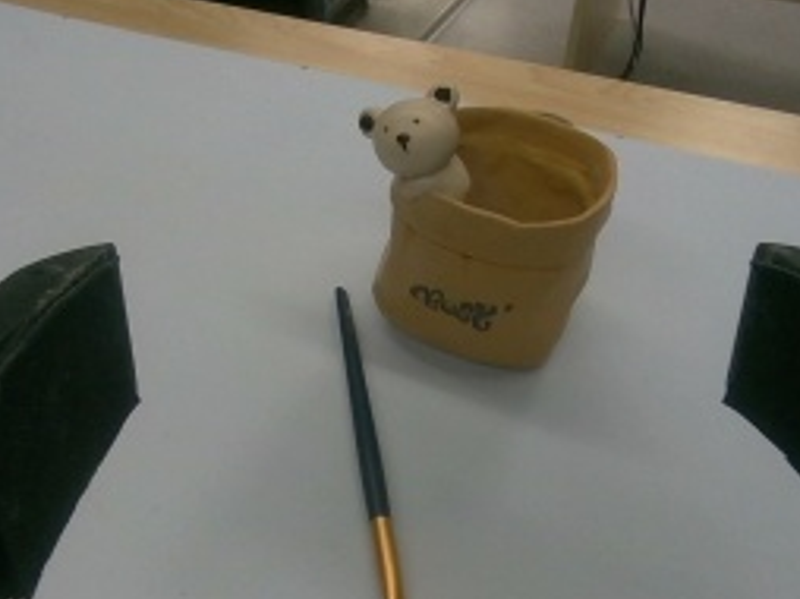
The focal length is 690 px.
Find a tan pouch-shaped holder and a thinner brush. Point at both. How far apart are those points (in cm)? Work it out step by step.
Tan pouch-shaped holder: at (492, 234), depth ≈ 22.2 cm
Thinner brush: at (370, 455), depth ≈ 24.1 cm
Difference across the image ≈ 8.6 cm
Depth difference = 24.1 − 22.2 = 1.9 cm
Total distance = √(difference across the image² + depth difference²) = √(8.6² + 1.9²) = 8.8 cm
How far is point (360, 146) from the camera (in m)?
0.38
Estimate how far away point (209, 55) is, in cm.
45.5
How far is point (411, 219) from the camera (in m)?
0.24
